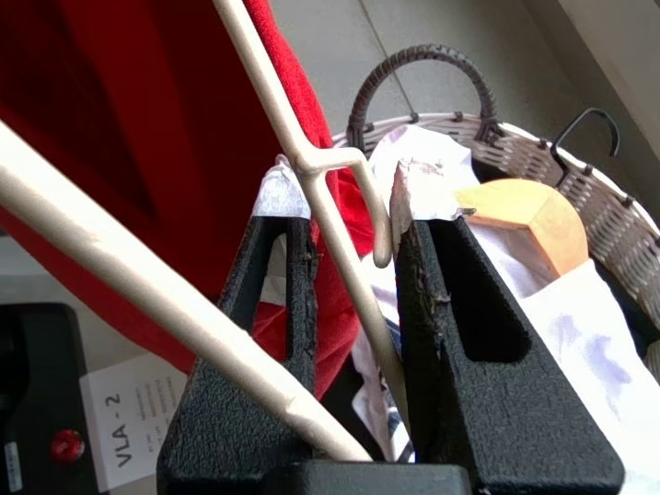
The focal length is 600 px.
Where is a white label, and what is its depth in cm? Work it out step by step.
Pixel: (134, 388)
Edges: (129, 361), (149, 476)
Apparent span = √((149 − 129)² + (476 − 361)²) = 117 px
True span ≈ 10.1 cm
Distance from the camera = focal length × true span ÷ apparent span = 600 × 10.1 ÷ 117 = 51.8 cm
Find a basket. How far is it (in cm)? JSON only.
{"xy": [633, 250], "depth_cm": 49.2}
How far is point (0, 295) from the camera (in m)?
0.59
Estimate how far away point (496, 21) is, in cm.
101.4
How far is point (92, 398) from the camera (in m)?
0.54
